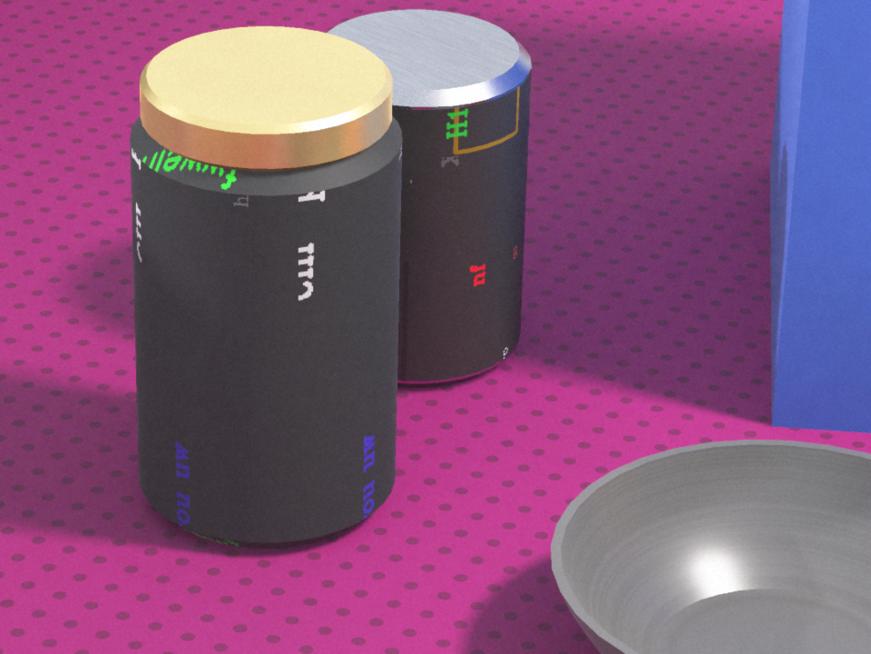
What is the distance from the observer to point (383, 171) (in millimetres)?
912

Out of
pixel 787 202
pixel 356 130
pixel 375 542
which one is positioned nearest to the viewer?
pixel 356 130

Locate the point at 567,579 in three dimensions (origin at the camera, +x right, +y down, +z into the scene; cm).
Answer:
(3.8, 7.2, 88.2)

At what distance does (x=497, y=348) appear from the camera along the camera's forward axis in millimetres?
1050

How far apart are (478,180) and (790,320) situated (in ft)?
0.366

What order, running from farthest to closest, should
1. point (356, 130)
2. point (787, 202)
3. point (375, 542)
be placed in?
point (787, 202) > point (375, 542) > point (356, 130)

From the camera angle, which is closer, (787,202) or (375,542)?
(375,542)

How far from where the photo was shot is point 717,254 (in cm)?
113.8

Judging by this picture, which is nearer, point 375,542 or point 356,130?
point 356,130

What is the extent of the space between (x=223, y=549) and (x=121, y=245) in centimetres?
20.8

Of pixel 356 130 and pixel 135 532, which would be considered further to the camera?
pixel 135 532

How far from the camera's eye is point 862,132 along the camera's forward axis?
0.976 metres

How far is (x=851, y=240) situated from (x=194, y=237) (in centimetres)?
22.3

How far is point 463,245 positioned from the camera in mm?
1020

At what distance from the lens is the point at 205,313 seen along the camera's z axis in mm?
915

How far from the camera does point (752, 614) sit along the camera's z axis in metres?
0.925

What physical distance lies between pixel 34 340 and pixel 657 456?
246 mm

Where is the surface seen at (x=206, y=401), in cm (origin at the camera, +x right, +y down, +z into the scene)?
(-6.9, 2.2, 92.9)

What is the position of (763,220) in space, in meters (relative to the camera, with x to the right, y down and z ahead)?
(0.123, -0.040, 1.164)

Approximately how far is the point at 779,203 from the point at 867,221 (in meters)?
0.096

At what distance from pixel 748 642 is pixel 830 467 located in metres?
0.066

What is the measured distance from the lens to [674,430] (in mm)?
1027

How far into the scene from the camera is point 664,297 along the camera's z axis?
1.108m
